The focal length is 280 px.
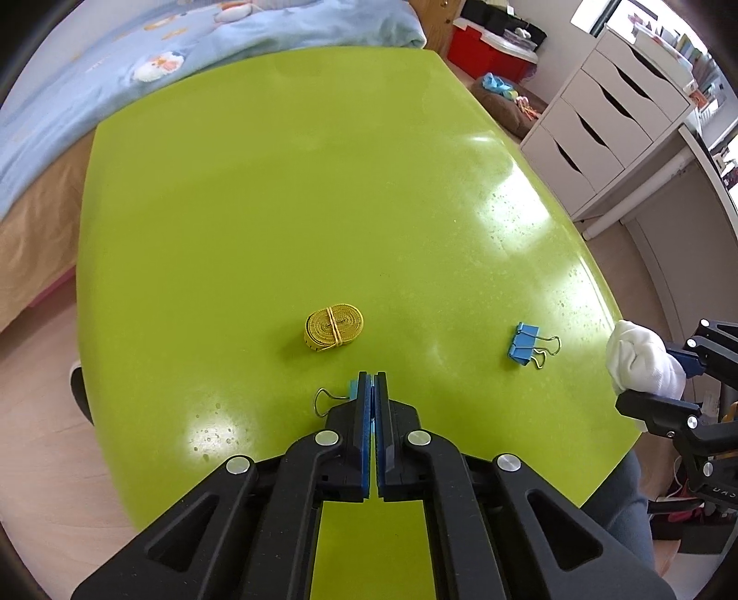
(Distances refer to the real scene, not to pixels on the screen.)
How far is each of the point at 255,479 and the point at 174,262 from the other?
0.146 metres

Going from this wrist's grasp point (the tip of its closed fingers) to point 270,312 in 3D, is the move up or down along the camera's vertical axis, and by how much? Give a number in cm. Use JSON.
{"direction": "up", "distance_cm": 3.5}

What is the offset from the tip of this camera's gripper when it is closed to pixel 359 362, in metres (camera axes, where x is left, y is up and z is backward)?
(0.007, 0.008, -0.019)

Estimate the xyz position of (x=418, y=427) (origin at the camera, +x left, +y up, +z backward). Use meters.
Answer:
(-0.015, -0.038, -0.087)

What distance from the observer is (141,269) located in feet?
0.458

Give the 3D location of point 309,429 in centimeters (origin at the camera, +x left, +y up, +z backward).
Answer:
(3.2, -6.0, -13.4)

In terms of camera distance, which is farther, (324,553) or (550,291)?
(550,291)

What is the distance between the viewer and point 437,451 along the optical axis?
0.071 m

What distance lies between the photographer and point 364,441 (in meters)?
0.080

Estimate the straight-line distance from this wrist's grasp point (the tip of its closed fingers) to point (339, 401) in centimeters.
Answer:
2.3

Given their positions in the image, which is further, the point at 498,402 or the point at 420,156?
the point at 420,156

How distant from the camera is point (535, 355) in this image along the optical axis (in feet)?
0.564

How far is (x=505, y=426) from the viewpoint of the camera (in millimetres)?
153

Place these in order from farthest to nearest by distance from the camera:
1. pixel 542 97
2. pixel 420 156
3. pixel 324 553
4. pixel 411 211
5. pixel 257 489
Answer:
pixel 542 97 > pixel 420 156 > pixel 411 211 > pixel 324 553 > pixel 257 489

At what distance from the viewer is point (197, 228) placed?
0.509 ft

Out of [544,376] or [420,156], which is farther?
[420,156]

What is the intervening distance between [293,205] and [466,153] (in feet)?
0.548

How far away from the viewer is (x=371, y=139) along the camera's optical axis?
20.5cm

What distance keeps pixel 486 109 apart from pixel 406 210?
3.894 feet

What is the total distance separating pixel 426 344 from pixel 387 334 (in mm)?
23

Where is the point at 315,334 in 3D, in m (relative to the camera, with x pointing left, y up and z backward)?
(0.028, -0.011, -0.136)

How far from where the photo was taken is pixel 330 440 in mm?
76

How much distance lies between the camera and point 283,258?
15.9cm

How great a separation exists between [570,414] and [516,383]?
0.203ft

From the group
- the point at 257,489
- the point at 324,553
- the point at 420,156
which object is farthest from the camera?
the point at 420,156

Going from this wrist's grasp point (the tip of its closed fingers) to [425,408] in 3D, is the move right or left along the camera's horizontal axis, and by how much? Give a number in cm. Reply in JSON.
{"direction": "right", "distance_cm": 3.0}

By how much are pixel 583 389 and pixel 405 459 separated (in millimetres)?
185
